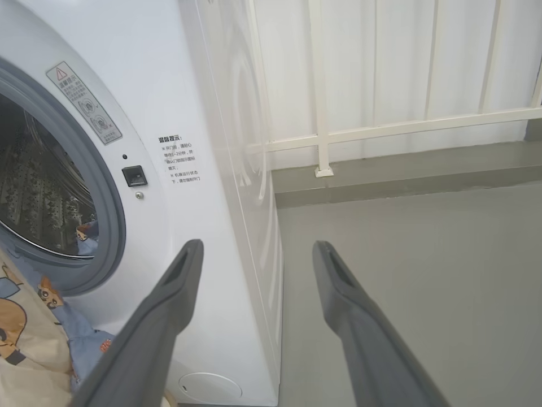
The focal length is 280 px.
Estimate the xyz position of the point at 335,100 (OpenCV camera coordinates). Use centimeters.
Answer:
(24.2, -39.1, 110.7)

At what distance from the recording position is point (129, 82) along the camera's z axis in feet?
0.755

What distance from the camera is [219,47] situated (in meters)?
0.292

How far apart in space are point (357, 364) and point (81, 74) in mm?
307

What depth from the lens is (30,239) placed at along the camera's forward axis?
18.01 inches

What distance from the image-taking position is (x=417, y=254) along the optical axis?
794 mm

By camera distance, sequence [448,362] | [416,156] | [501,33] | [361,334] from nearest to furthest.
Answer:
[361,334]
[448,362]
[501,33]
[416,156]

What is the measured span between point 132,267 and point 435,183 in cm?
108.0

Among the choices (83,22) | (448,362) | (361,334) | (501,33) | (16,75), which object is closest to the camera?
(361,334)

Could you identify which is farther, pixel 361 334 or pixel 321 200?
pixel 321 200

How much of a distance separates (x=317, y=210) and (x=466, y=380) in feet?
2.373

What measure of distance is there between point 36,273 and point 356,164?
3.838 feet

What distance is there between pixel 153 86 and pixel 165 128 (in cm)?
3.4

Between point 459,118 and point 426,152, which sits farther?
point 426,152

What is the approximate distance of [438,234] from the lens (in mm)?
862

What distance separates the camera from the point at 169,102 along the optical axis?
0.236 m

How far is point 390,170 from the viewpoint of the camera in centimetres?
114.7

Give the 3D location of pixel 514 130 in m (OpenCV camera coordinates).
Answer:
(0.969, -0.290, 1.164)

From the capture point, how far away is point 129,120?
0.244 meters

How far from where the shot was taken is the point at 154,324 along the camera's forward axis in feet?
0.220

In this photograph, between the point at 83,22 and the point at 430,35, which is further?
the point at 430,35

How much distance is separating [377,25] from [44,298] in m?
1.174

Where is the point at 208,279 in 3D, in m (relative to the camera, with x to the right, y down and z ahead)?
(-0.075, 0.091, 0.321)
